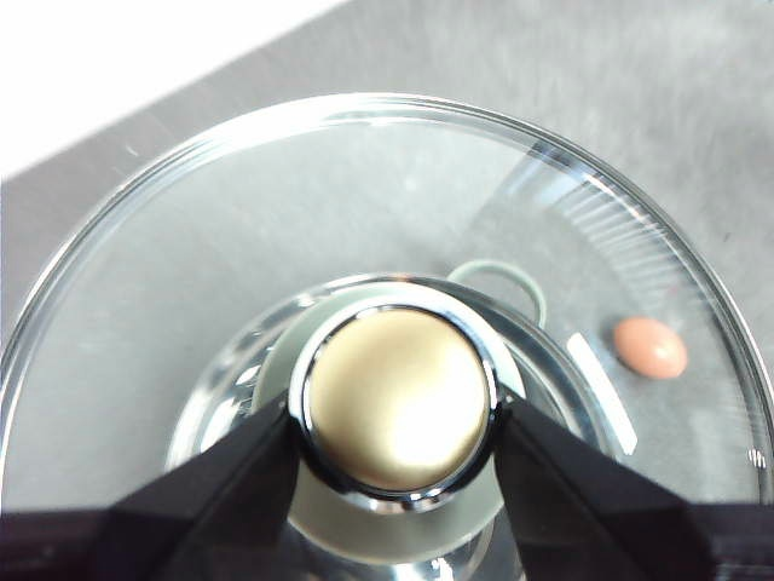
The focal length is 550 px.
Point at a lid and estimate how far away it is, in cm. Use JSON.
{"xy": [302, 194], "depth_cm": 59.3}
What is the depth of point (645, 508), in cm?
7.2
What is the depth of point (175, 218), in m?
0.58
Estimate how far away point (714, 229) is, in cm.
54.9
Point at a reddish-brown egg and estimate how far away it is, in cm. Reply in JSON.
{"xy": [648, 345], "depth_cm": 44.6}
